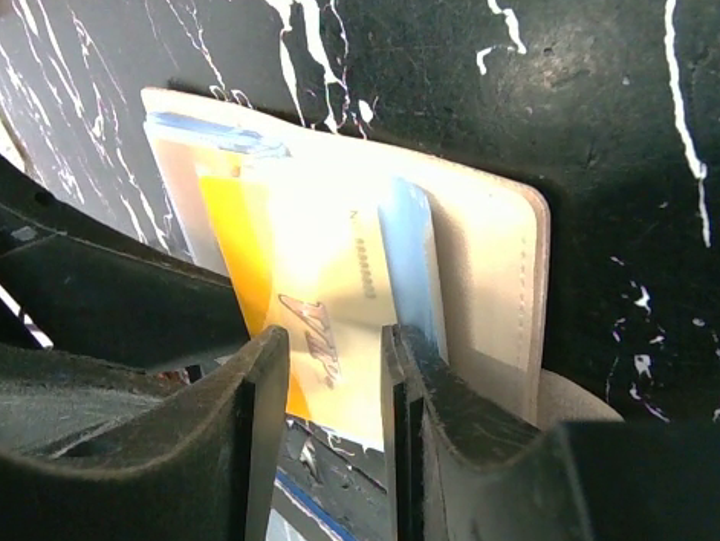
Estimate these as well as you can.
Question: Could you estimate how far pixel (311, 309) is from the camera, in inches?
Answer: 6.6 inches

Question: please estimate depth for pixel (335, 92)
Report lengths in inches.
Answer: 5.2 inches

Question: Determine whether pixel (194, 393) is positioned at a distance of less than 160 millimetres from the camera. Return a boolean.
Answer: true

